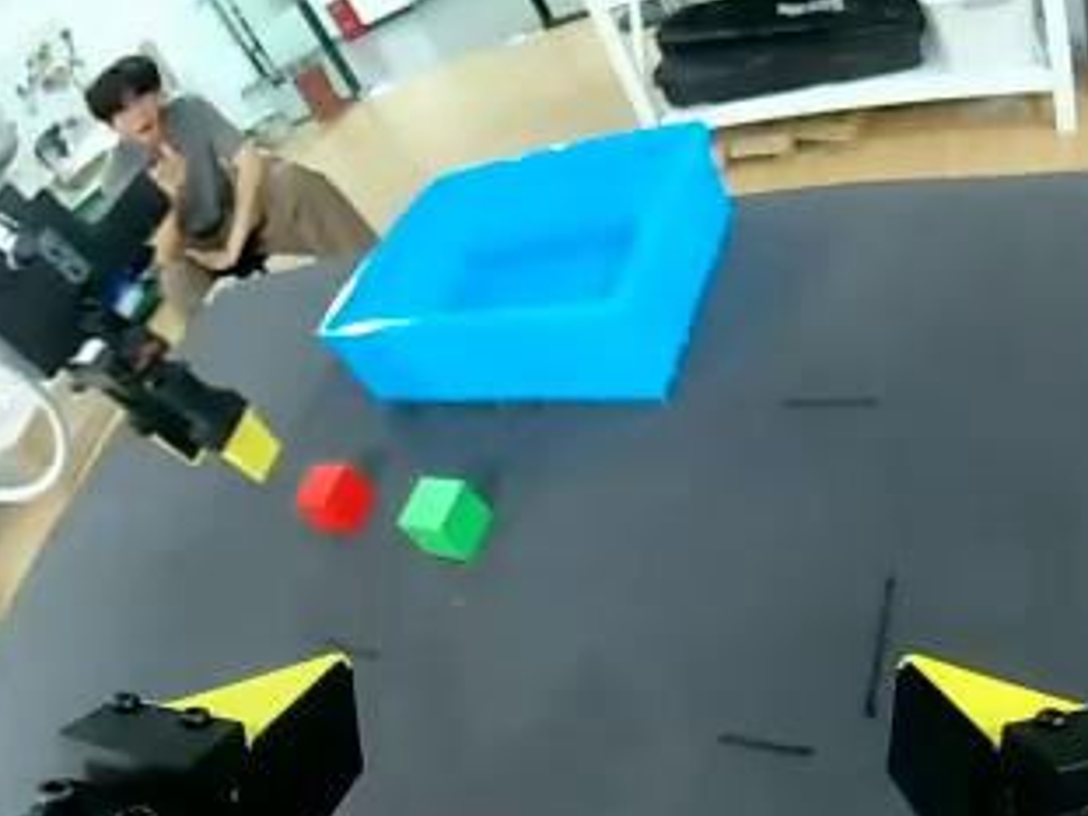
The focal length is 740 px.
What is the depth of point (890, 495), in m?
0.30
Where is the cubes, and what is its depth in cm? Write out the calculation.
Position in the image: (439, 520)
Edges: (406, 496), (485, 536)
Apparent span = √((485 - 406)² + (536 - 496)²) = 89 px
True span ≈ 4.6 cm
Depth = focal length · true span / apparent span = 740 · 4.6 / 89 = 38.2 cm
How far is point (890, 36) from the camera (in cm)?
157.3
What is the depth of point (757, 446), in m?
0.35
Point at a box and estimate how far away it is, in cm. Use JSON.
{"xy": [533, 281], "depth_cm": 50.7}
